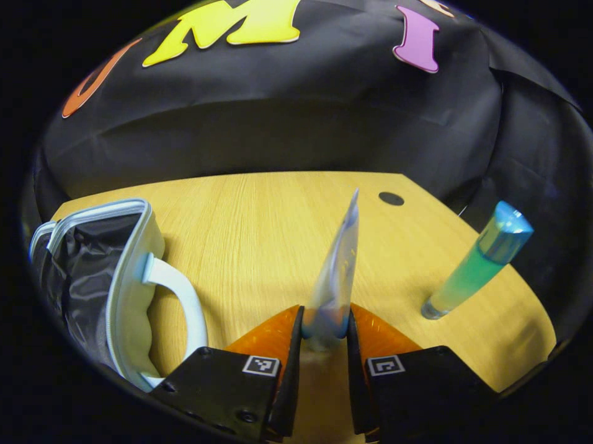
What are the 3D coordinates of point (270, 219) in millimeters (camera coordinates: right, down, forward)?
(-38, -4, 284)

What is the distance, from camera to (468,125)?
12.38 inches

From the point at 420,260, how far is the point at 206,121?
17.98 inches

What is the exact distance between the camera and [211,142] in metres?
0.353

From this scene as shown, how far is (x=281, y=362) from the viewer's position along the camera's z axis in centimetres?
6.8

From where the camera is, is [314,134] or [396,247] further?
[314,134]

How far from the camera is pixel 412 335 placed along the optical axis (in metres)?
0.132

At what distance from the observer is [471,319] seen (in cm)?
12.9

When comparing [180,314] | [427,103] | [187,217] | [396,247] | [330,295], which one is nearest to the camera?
[330,295]

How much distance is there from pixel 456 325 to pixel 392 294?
0.288ft

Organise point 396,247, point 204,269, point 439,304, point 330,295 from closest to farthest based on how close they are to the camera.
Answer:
1. point 330,295
2. point 439,304
3. point 204,269
4. point 396,247

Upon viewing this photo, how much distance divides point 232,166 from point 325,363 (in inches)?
16.54

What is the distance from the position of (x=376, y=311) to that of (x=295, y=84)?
0.431 meters

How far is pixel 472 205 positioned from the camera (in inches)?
16.88

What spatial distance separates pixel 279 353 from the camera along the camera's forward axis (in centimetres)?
7.7

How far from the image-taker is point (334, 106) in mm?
340

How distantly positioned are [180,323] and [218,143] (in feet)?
1.190

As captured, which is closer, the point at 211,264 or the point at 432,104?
the point at 211,264

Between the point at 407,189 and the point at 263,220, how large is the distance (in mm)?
340

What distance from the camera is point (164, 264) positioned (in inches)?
6.02

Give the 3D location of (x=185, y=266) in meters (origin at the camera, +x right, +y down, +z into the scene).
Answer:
(-0.132, 0.057, 0.202)

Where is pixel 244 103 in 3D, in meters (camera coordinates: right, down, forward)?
(-0.112, -0.257, 0.309)

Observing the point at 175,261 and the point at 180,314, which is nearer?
the point at 180,314
